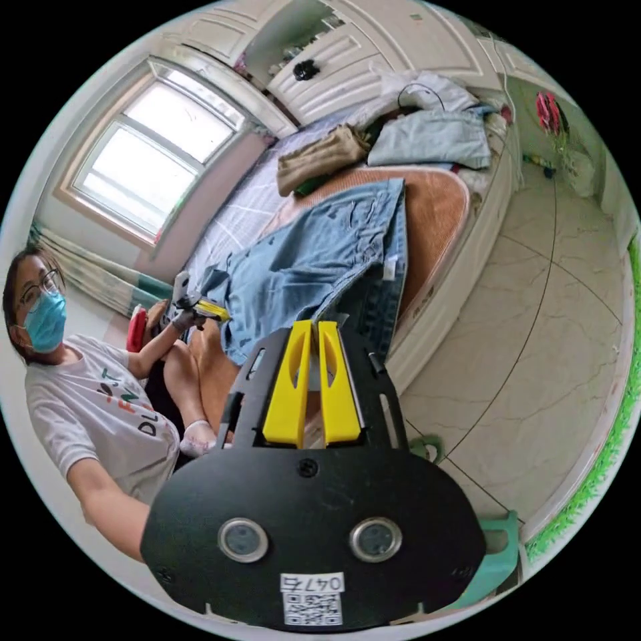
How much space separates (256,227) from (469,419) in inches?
48.35

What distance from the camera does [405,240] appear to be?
0.955 feet

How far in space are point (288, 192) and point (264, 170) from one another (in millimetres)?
1131

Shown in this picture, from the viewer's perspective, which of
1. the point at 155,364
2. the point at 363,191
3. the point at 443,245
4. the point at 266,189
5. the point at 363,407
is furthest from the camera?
the point at 266,189

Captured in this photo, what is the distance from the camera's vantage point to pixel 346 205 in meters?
0.423

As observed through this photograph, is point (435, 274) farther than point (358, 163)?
No

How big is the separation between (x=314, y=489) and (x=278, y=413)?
0.104 feet

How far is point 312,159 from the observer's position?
53.1cm

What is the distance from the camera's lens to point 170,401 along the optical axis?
1.827ft

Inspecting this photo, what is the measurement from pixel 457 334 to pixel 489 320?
153 millimetres

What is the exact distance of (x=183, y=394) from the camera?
0.545 meters

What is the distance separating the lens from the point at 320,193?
55.4 cm

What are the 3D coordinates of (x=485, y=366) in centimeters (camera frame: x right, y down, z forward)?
(61.9, 15.1, 54.9)

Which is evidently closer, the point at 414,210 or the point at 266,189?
the point at 414,210

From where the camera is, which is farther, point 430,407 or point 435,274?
point 430,407

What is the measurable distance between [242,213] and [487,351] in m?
1.558

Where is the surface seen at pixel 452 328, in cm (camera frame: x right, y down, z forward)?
(53.1, 0.4, 66.9)

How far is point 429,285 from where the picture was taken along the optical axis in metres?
0.278

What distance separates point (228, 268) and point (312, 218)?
54.0 cm

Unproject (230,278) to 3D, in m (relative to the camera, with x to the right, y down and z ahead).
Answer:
(-0.387, -0.203, 0.726)

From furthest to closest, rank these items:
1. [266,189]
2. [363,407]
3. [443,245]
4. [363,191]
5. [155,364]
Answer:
[266,189]
[155,364]
[363,191]
[443,245]
[363,407]

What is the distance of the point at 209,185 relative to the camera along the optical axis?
1491mm

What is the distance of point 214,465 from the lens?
4.2cm
